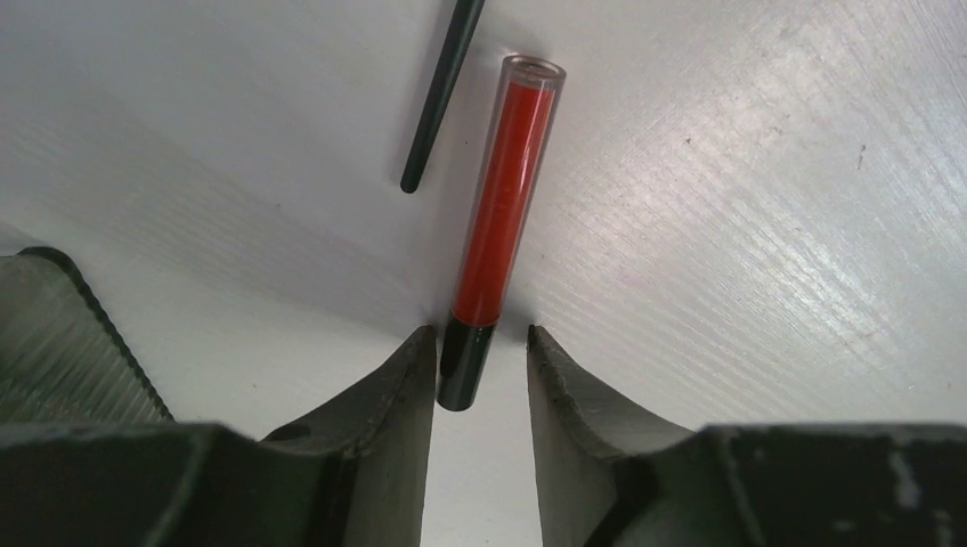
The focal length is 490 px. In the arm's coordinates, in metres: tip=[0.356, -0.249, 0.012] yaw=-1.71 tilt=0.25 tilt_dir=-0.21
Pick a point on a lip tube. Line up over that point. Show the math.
Lip tube: at (531, 76)
Spot straight below the gripper: (480, 333)
Error right in the picture ≈ 0.011 m
Error up in the picture ≈ 0.077 m
Picture right, in the arm's axes = (cos(yaw), sin(yaw)) = (cos(-1.71), sin(-1.71)) = (-0.139, -0.990)
Picture up, in the arm's axes = (-sin(yaw), cos(yaw)) = (0.990, -0.139)
Move = error right * picture right + error up * picture up = 0.011 * (-0.139, -0.990) + 0.077 * (0.990, -0.139) = (0.075, -0.022) m
New position = tip + move = (0.356, -0.249) + (0.075, -0.022) = (0.431, -0.271) m
Length of the move = sqrt(0.075^2 + (-0.022)^2) = 0.078 m
Already lined up (within 0.02 m)? 0.078 >= 0.02, so no
